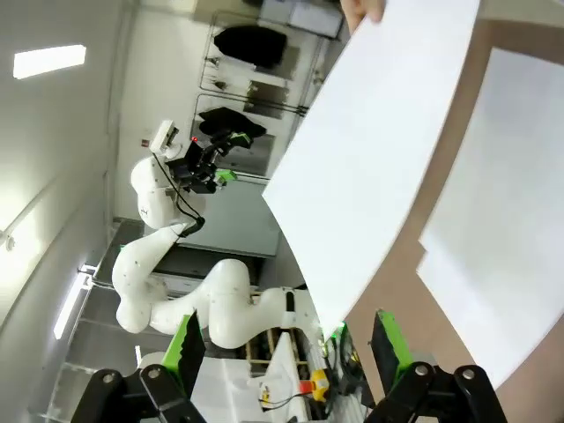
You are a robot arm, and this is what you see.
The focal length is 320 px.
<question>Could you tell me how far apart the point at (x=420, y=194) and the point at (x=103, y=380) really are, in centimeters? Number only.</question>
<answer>46.5</answer>
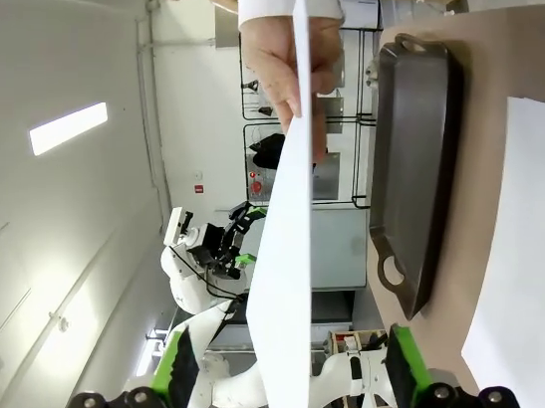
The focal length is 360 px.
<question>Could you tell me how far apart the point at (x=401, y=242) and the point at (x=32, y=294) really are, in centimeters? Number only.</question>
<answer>220.8</answer>
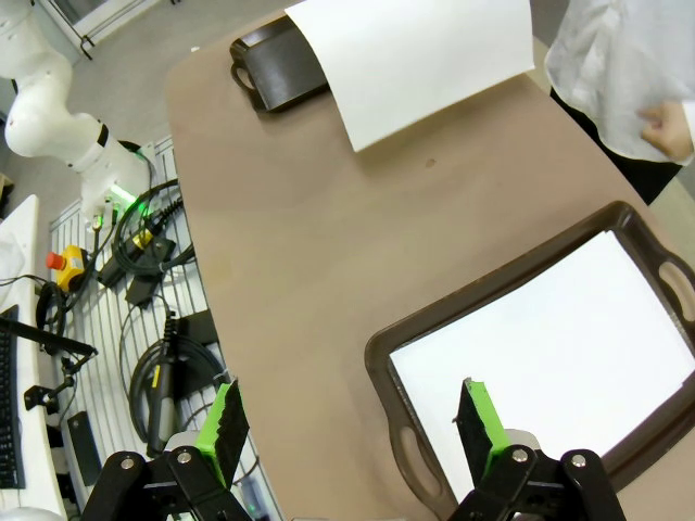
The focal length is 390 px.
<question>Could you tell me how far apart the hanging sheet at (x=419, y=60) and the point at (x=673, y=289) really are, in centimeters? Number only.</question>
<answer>42.0</answer>
